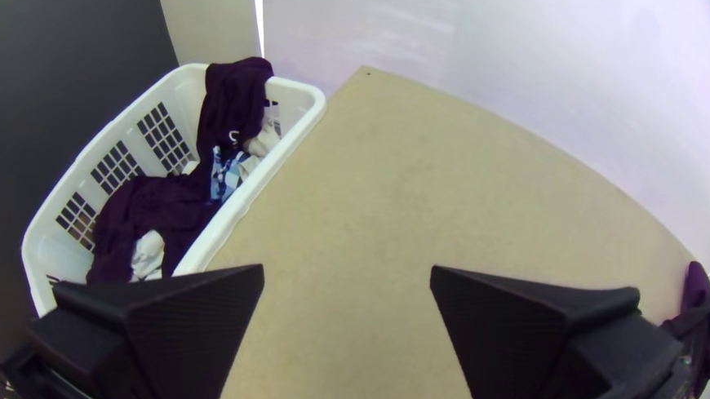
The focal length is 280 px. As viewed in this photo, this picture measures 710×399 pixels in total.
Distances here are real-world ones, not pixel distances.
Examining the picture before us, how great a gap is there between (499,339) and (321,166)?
310mm

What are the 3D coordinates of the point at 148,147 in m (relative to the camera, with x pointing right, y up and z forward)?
(-0.457, 0.118, 0.496)

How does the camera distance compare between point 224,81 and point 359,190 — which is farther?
point 224,81

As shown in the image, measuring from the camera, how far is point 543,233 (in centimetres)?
31.7

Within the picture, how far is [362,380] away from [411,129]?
33.4 cm

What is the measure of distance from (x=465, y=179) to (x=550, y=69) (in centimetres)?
34.4

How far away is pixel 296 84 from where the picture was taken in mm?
432

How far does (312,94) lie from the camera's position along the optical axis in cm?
41.8

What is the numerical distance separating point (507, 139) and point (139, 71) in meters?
1.250

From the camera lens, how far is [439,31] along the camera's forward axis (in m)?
0.485

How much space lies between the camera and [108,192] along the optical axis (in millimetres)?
424

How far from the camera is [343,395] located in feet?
0.688

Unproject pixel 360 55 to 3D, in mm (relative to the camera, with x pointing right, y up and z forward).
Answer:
(15, 347, 614)

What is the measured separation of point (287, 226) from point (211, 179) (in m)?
0.310

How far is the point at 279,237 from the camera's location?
294 mm

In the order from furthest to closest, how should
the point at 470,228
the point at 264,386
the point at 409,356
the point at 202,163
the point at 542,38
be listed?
the point at 202,163
the point at 542,38
the point at 470,228
the point at 409,356
the point at 264,386

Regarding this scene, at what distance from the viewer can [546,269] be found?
0.288 metres

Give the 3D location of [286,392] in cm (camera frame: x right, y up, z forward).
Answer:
(-6.0, -17.6, 20.6)

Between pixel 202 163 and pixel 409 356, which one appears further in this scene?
pixel 202 163

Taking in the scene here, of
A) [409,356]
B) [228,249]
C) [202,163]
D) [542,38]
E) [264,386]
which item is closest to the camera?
[264,386]

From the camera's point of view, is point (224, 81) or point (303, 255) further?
point (224, 81)

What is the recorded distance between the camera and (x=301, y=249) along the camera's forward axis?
0.288 meters

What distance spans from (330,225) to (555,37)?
534mm
